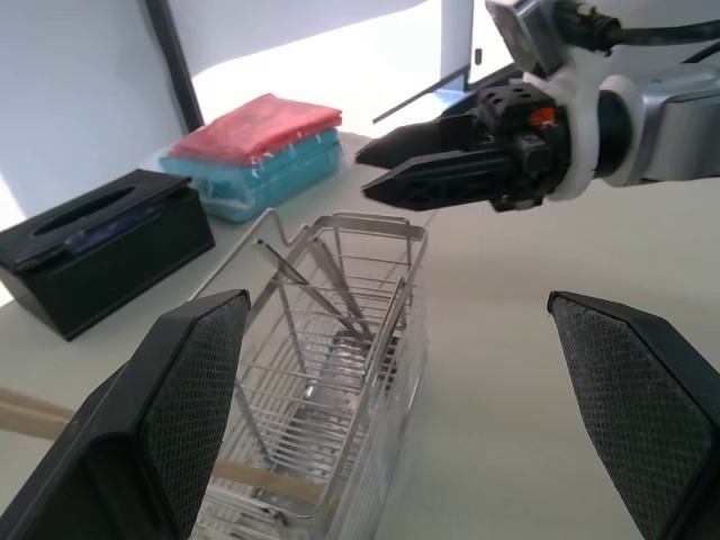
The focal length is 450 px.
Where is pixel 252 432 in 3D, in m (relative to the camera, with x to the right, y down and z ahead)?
(-0.064, 0.097, 0.270)

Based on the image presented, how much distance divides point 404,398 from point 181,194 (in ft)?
1.164

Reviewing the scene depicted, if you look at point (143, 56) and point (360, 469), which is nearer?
point (360, 469)

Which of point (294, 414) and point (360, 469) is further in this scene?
point (294, 414)

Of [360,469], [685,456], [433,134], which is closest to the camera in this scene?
[685,456]

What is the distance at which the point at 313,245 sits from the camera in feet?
0.978

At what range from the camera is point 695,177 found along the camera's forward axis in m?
0.224

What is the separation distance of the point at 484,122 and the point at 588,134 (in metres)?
0.055

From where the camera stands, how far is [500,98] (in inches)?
9.10

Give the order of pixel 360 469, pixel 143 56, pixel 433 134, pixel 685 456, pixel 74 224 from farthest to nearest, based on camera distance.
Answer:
pixel 143 56
pixel 74 224
pixel 433 134
pixel 360 469
pixel 685 456

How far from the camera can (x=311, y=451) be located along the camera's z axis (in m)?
0.310

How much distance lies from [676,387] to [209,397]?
0.073m

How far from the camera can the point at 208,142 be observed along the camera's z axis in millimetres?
604

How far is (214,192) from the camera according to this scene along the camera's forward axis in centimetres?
57.2

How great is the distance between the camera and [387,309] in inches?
8.95

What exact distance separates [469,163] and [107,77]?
2.521 ft

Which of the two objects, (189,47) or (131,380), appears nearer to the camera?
(131,380)

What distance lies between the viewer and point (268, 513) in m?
0.162

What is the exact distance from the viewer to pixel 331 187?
0.649 metres

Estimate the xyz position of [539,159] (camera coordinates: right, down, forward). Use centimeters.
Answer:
(8.8, -5.6, 21.3)

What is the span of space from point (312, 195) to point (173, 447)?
58.9 centimetres

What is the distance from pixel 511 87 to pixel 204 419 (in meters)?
0.234

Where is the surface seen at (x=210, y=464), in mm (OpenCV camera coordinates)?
(-26, 34, 78)
